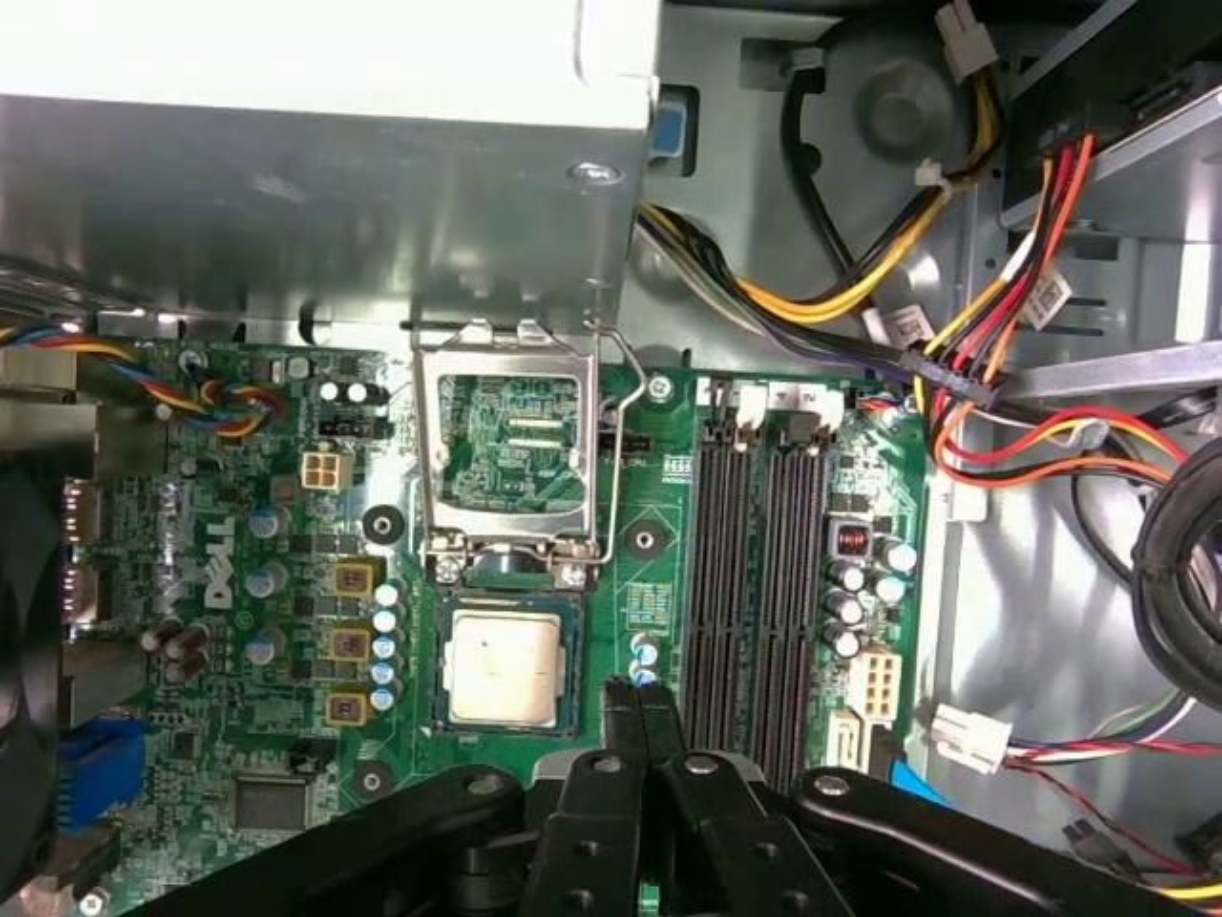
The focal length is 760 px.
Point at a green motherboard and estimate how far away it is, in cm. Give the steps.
Location: (308, 692)
Edge pixels: (90, 627), (915, 627)
Span in pixels = 915 - 90 = 825 px
Physical span ≈ 23.8 cm
Distance = focal length × physical span / span in pixels = 760 × 23.8 / 825 = 21.9 cm
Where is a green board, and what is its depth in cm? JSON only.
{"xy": [226, 726], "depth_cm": 21.7}
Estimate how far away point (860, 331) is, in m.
0.224
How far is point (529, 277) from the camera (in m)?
0.147
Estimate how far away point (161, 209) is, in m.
0.111
